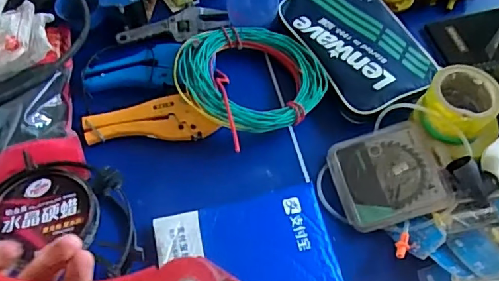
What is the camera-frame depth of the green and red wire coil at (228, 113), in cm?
76.5
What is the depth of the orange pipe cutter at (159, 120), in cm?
75.3
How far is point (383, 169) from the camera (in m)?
0.702
